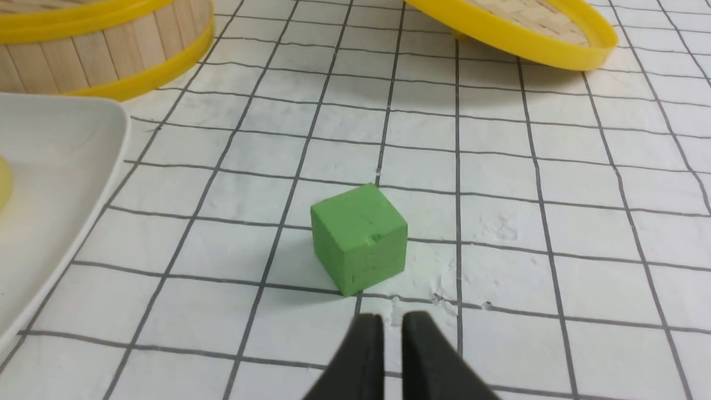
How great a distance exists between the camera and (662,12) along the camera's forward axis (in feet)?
1.650

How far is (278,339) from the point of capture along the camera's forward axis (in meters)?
0.246

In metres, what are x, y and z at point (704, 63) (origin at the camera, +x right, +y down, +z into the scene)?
(0.280, -0.109, 0.433)

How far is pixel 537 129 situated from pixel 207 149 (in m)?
0.218

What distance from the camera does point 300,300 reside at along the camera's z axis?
0.261 m

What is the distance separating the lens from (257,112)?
0.381m

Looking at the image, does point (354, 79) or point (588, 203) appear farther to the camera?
point (354, 79)

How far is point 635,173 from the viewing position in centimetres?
33.1

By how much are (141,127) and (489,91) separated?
245 millimetres

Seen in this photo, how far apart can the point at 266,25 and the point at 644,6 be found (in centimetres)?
35.2

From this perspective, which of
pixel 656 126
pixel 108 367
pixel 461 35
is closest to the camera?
pixel 108 367

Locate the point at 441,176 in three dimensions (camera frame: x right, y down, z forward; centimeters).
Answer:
(5.3, -1.4, 33.1)

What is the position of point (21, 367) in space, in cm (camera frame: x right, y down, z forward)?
(-14.2, 7.2, 23.5)

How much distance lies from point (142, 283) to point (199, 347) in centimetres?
5.0

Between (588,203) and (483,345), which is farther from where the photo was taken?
(588,203)

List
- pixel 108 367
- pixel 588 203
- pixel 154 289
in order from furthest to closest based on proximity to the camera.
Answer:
1. pixel 588 203
2. pixel 154 289
3. pixel 108 367

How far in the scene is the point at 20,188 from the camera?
31.1 cm

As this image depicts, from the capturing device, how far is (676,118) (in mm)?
376

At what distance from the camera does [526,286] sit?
0.267m

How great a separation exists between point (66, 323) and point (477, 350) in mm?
187

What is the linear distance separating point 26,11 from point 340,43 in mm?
222

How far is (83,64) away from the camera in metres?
0.359

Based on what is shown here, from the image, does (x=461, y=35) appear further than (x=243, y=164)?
Yes
